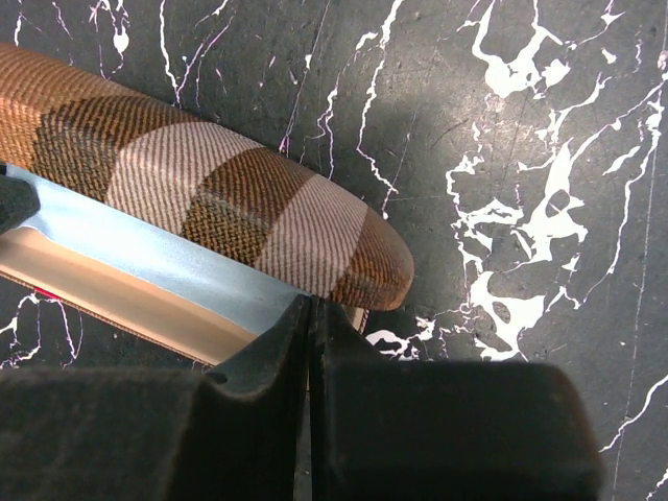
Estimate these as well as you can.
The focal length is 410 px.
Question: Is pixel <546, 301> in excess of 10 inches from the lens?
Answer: No

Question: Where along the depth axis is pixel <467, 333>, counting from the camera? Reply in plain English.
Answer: Pixel <467, 333> lies at roughly 6.2 inches from the camera.

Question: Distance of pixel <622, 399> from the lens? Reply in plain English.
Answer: Pixel <622, 399> has a depth from the camera of 6.1 inches.

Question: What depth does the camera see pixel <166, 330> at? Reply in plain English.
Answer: Along the camera's viewing axis, pixel <166, 330> is 6.0 inches out.

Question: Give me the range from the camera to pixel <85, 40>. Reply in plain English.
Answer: Seen from the camera, pixel <85, 40> lies at a depth of 5.8 inches.

